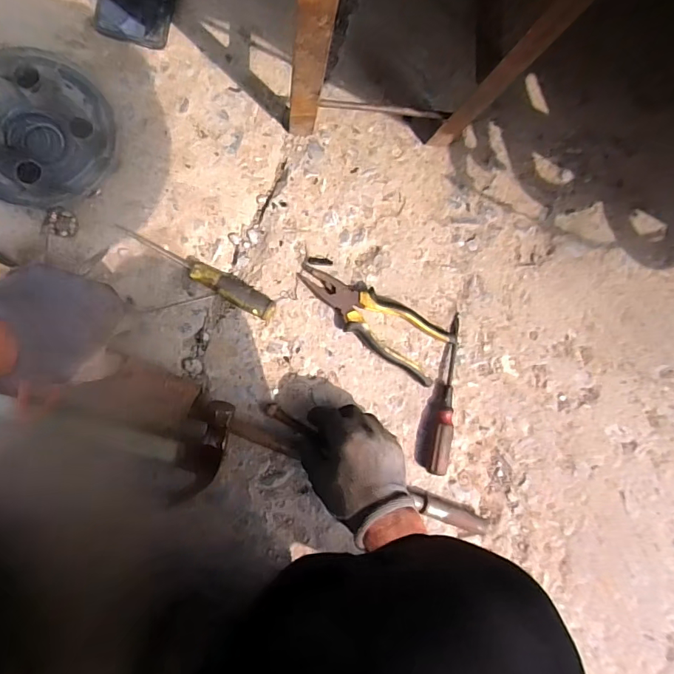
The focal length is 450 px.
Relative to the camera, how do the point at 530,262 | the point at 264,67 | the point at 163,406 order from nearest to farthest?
the point at 163,406
the point at 264,67
the point at 530,262

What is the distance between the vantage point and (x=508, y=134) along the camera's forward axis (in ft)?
1.942

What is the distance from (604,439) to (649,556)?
7.10 inches

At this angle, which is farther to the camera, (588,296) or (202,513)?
(588,296)

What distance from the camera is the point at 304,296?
54.0 cm

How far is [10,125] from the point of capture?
485 mm

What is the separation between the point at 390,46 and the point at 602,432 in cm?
57.9

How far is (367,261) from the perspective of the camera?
1.846 ft

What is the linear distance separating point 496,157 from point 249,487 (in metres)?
0.520

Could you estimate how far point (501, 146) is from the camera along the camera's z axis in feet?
1.928

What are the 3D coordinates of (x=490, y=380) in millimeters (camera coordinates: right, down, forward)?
(199, 57, 584)

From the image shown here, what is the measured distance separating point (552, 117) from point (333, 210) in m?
0.327

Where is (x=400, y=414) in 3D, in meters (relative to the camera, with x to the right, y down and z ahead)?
(0.079, 0.097, 0.561)

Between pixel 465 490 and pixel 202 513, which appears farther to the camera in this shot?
pixel 465 490

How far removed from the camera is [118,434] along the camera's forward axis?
1.591 feet

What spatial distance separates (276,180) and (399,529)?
41.3 centimetres

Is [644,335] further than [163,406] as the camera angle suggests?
Yes

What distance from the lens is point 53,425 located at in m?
0.480

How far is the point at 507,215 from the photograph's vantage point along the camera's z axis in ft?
1.939

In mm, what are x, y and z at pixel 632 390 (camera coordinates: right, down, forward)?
(403, 73, 612)

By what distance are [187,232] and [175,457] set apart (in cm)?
25.4

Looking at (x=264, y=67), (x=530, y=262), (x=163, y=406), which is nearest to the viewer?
(x=163, y=406)

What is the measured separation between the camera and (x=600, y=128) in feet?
2.005
